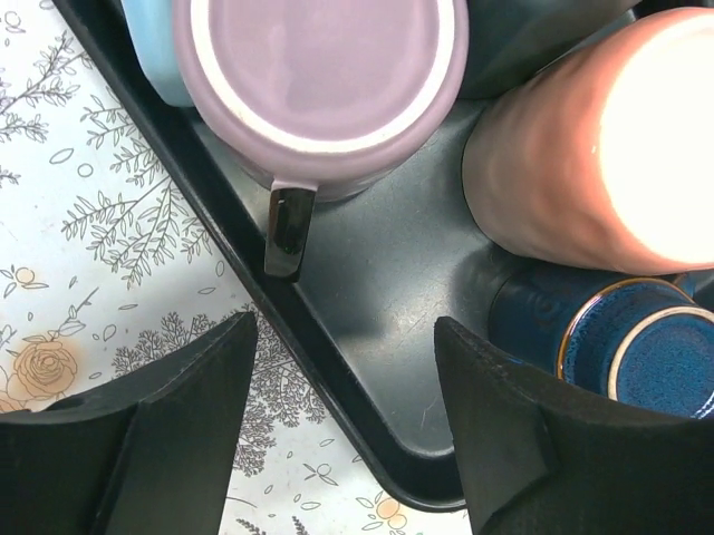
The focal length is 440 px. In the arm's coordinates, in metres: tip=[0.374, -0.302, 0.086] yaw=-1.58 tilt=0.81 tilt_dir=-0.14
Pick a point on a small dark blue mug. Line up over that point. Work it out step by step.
Small dark blue mug: at (630, 339)
Spot straight below the gripper: (328, 299)
Gap right in the picture ≈ 0.093 m
Gap up in the picture ≈ -0.004 m
Picture right, in the arm's axes = (cos(yaw), sin(yaw)) = (cos(-1.58), sin(-1.58)) = (-0.009, -1.000)
Picture up, in the arm's axes = (-sin(yaw), cos(yaw)) = (1.000, -0.009)
Move = gap right · picture right + gap up · picture up = 0.093 · (-0.009, -1.000) + (-0.004) · (1.000, -0.009) = (-0.005, -0.093) m
Goal = tip + move = (0.374, -0.302) + (-0.005, -0.093) = (0.369, -0.395) m
Length of the move = √((-0.005)² + (-0.093)²) = 0.093 m
Lined up to begin with (within 0.02 m)? 0.093 ≥ 0.02, so no
